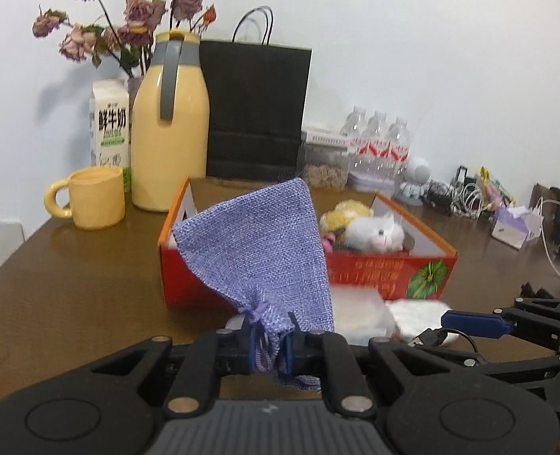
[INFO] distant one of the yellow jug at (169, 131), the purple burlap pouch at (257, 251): the yellow jug
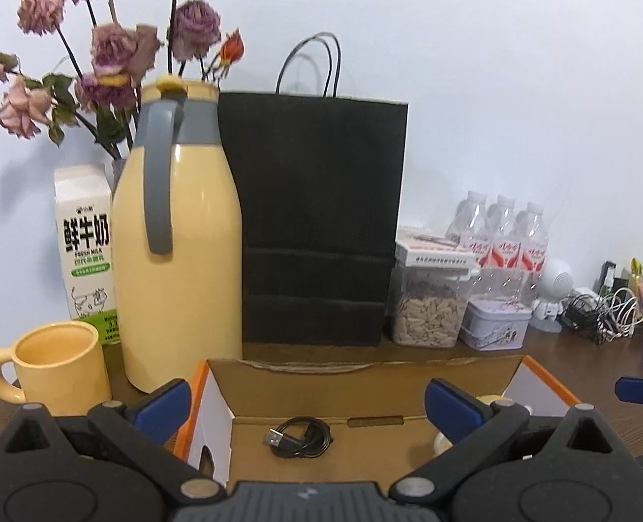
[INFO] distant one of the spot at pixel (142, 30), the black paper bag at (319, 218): the black paper bag at (319, 218)
